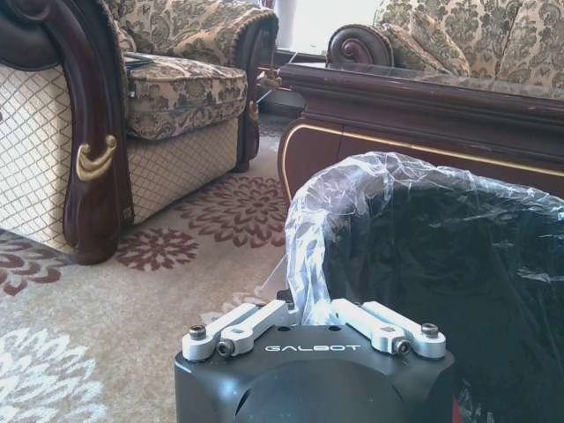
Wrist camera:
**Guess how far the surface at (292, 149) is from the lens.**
It's roughly 0.703 meters from the lens.

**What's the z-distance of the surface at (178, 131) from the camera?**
Roughly 0.979 meters from the viewpoint.

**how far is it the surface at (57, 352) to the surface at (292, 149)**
Straight line: 0.585 meters.

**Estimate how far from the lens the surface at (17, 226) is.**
Somewhere near 0.812 meters.

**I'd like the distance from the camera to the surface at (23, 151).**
It's roughly 0.760 meters from the lens.

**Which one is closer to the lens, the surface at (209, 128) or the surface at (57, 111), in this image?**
The surface at (57, 111) is closer.

